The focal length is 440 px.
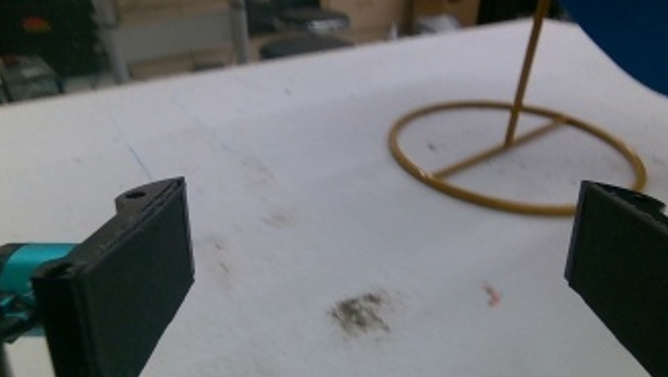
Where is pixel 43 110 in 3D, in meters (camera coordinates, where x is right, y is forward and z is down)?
(-0.236, 0.356, -0.064)

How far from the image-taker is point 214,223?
0.737ft

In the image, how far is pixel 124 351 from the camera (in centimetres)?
6.9

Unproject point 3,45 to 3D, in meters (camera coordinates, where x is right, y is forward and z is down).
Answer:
(-1.656, 2.177, -0.717)

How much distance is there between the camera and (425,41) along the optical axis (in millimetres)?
559

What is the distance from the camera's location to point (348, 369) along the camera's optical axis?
0.503 feet

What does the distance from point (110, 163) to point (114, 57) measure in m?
1.60

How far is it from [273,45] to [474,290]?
1360mm

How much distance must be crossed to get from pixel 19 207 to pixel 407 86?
1.026ft

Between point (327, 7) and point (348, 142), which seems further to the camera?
point (327, 7)

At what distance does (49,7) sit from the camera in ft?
7.26

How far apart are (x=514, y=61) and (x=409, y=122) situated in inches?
8.77

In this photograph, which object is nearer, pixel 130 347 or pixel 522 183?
pixel 130 347

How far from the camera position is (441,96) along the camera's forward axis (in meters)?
0.39

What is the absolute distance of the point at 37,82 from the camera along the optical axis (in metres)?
1.40

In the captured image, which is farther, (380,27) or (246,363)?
(380,27)

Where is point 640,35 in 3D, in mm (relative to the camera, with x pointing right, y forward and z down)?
(144, 203, -72)

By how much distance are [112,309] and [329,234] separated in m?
0.15

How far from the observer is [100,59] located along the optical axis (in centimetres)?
245.6

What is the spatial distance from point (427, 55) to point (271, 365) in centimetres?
42.9

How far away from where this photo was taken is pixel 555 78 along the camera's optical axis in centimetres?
43.6

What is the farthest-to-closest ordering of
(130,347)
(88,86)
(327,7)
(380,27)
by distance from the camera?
(380,27), (327,7), (88,86), (130,347)

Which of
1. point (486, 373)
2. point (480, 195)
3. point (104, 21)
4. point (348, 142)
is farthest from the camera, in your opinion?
point (104, 21)
